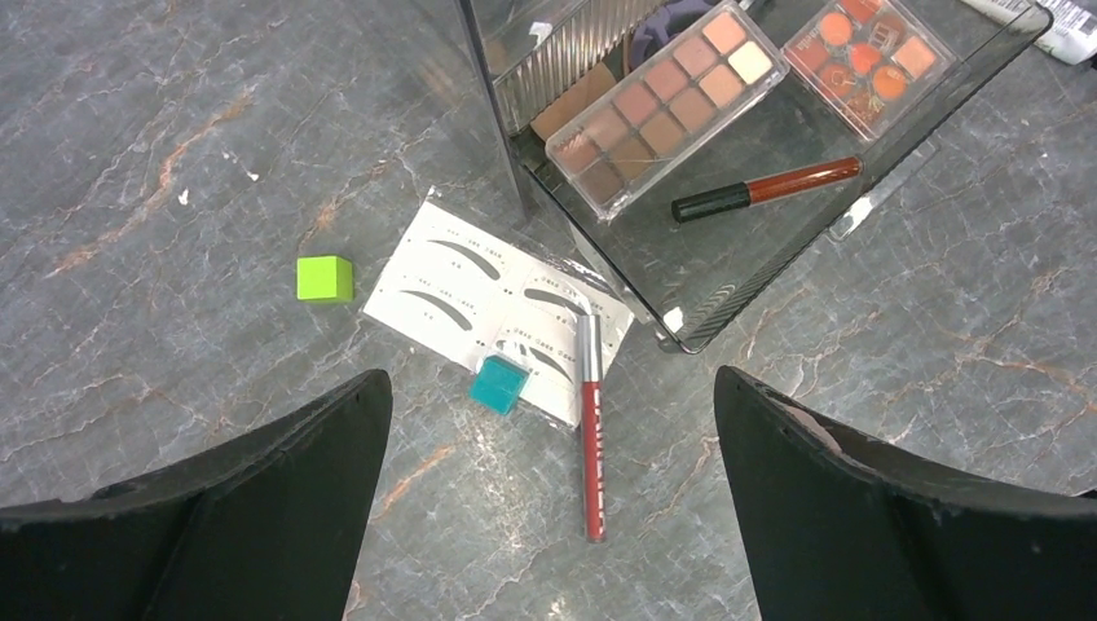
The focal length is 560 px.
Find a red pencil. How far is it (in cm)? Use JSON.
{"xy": [591, 440], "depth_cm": 32.4}
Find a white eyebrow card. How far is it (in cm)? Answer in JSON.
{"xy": [466, 278], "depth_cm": 34.9}
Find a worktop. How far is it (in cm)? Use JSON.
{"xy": [155, 155], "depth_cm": 36.7}
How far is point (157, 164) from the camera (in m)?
0.366
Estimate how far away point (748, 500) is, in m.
0.122
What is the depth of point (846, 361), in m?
0.338
